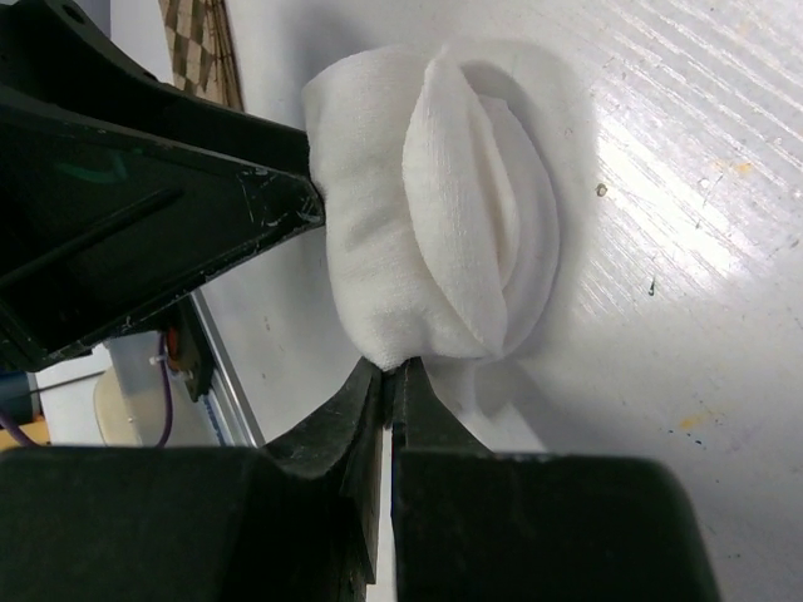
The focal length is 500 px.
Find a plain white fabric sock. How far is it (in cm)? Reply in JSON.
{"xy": [430, 174], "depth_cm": 11.2}
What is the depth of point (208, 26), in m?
0.259
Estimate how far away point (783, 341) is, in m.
0.094
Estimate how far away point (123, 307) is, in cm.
13.4
